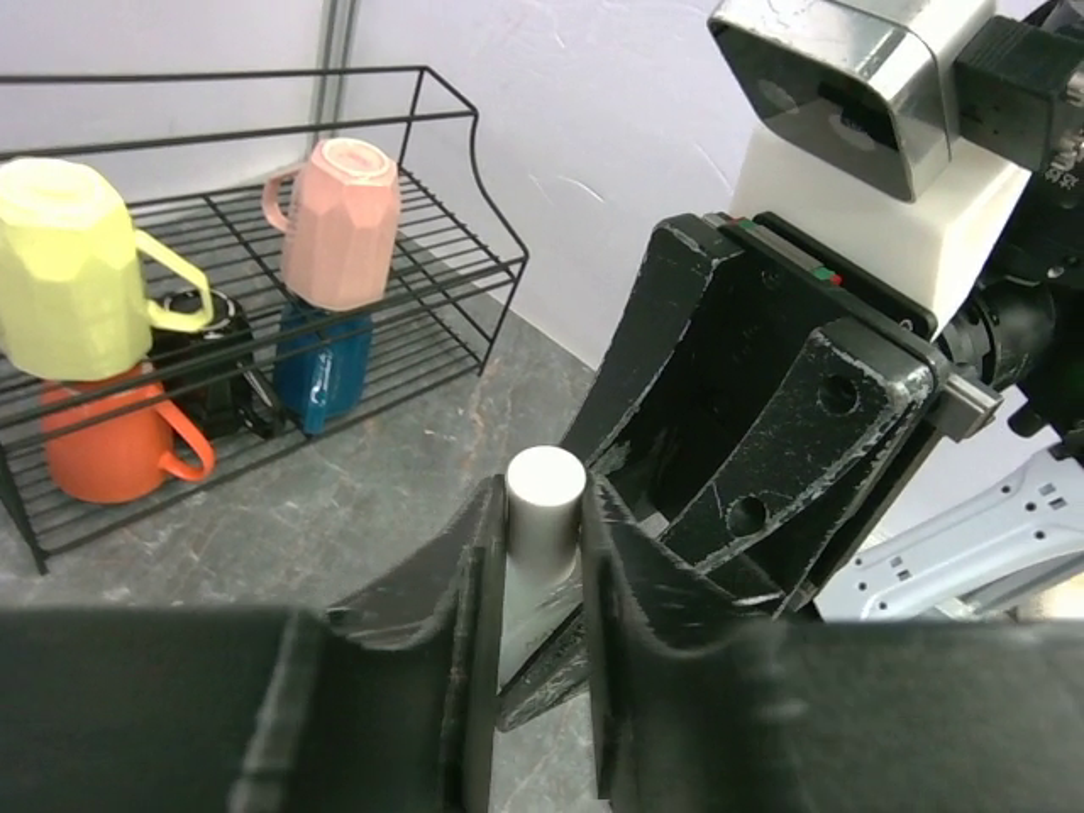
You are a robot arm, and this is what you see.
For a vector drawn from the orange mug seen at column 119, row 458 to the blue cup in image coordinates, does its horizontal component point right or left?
right

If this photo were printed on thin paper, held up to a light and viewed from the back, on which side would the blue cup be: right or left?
right

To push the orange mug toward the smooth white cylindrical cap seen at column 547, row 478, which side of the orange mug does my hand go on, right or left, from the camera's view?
left

